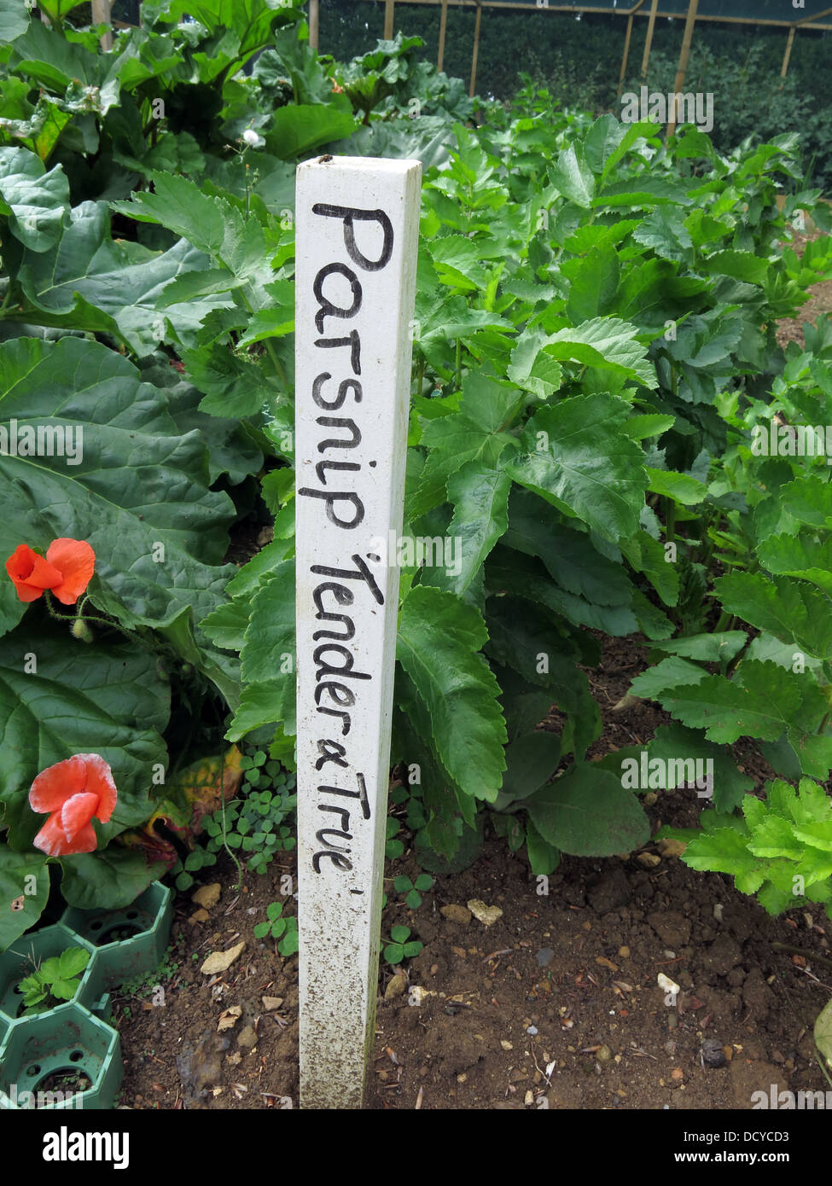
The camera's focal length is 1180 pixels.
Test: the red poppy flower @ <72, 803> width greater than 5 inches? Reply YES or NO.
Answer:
NO
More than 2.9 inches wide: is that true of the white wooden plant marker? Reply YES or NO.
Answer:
NO
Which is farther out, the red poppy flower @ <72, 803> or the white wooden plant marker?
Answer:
The red poppy flower, by depth.
